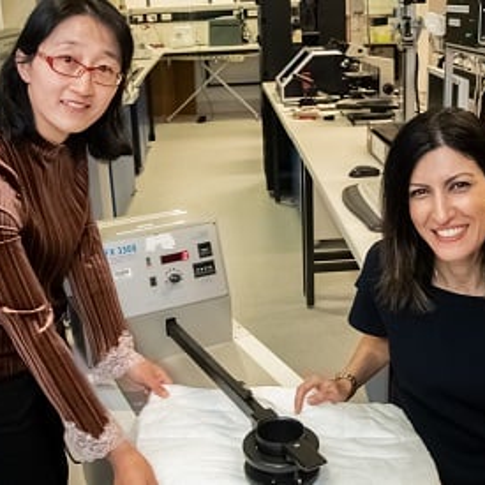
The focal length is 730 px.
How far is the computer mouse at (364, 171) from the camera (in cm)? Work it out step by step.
Edges: (348, 173), (380, 171)
Physical size: about 11.7 cm
Size in pixels = sqrt((380 - 348)^2 + (173 - 171)^2) = 32 px
Depth = focal length * physical size / size in pixels = 730 * 11.7 / 32 = 266.9 cm
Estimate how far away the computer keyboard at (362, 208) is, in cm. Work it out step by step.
Edges: (369, 178), (369, 230)
Physical size: about 16.1 cm
Size in pixels = 230 - 178 = 52 px
Depth = focal length * physical size / size in pixels = 730 * 16.1 / 52 = 226.0 cm
